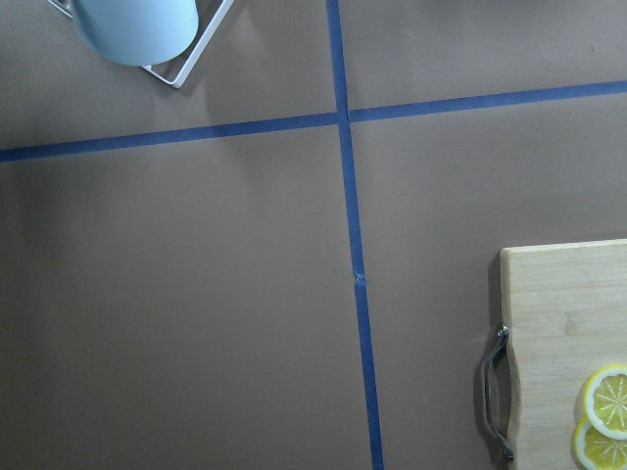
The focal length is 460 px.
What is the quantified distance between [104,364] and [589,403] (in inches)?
15.82

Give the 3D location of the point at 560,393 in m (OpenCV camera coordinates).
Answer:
(0.200, 0.126, 0.369)

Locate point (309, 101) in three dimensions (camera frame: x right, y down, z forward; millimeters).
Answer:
(-4, -111, 372)

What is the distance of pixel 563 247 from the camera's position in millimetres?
363

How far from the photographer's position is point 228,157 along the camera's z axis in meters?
0.377

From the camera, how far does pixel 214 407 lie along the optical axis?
393 mm

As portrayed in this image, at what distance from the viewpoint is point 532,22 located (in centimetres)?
36.4

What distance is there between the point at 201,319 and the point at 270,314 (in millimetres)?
59

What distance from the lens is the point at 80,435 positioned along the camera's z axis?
1.301 feet

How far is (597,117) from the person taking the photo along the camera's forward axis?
36.9 centimetres

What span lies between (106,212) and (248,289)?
13.5 cm

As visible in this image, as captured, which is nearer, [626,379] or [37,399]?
[626,379]

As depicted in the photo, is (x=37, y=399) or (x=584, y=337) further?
(x=37, y=399)

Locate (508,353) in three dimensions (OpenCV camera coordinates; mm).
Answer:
(161, 96, 376)

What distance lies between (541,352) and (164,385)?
1.034 feet

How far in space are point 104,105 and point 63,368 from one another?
8.95 inches

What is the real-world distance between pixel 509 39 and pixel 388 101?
0.108 meters

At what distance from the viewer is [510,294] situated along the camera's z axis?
366 millimetres

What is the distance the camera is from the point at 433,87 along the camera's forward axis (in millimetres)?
370

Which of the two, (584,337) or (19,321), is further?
(19,321)

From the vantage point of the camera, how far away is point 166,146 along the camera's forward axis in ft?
1.237
